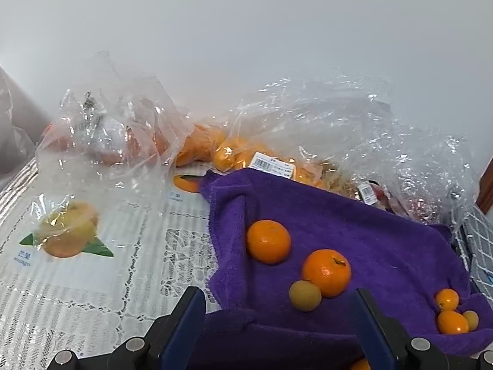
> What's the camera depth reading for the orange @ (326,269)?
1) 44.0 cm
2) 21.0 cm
2) 21.0 cm
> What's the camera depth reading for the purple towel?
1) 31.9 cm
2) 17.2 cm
1) 31.9 cm
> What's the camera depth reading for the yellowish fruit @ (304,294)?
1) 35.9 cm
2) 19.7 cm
2) 19.7 cm
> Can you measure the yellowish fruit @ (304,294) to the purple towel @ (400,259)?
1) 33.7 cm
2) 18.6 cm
2) 18.6 cm
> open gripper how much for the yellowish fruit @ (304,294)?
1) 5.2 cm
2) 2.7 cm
2) 2.7 cm
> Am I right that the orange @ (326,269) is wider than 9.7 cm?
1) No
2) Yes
1) No
